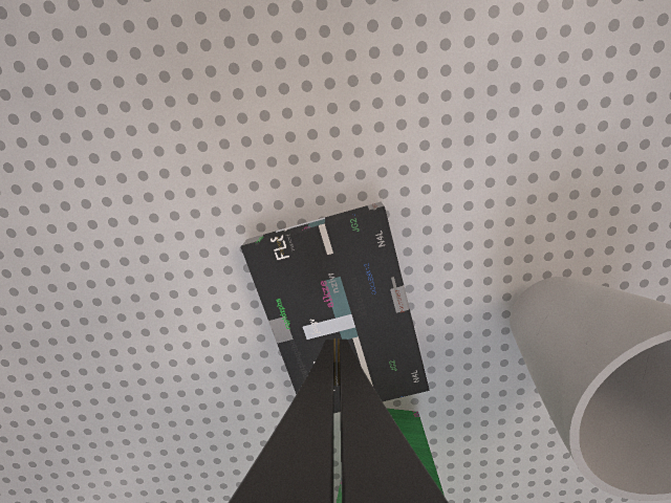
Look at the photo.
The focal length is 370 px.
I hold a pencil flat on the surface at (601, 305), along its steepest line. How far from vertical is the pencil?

about 10°

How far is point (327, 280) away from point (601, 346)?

about 9 cm

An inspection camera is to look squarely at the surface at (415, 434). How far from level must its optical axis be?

about 0°

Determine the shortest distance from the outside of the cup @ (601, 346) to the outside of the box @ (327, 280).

about 4 cm

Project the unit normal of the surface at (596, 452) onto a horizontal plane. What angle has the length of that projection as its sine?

about 81°

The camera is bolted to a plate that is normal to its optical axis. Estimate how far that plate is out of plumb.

about 72°

